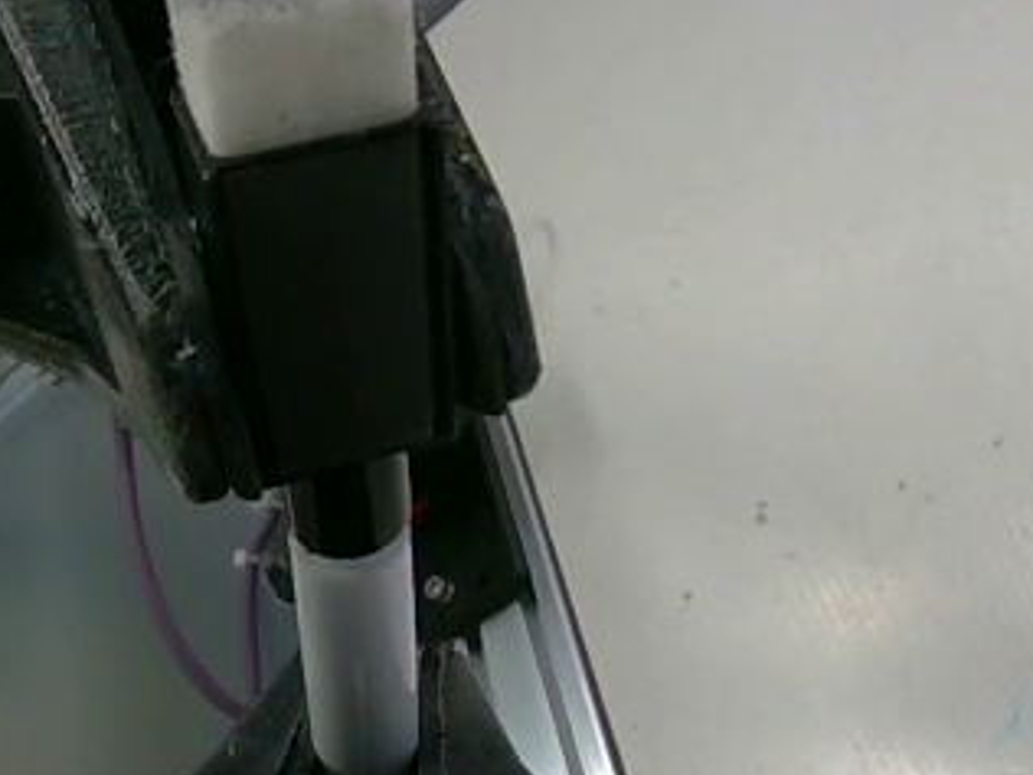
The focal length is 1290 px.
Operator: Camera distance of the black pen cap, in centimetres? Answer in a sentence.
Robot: The black pen cap lies at roughly 7.4 cm from the camera.
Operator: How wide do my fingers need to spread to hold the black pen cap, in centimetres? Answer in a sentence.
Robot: A grasp on the black pen cap requires a jaw opening of about 1.3 cm.
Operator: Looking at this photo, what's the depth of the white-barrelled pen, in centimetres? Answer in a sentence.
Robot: The distance between the camera and the white-barrelled pen comes out to 10.4 cm.
